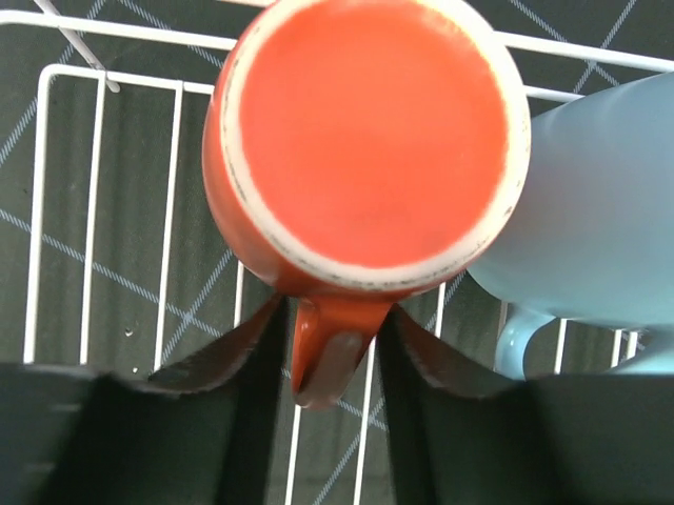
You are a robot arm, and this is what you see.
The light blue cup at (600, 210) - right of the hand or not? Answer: yep
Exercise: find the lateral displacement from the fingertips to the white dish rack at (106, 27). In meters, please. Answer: 0.072 to the left
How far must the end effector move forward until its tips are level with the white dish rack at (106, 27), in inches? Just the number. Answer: 2.2
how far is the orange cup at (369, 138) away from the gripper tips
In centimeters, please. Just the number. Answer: 8.0
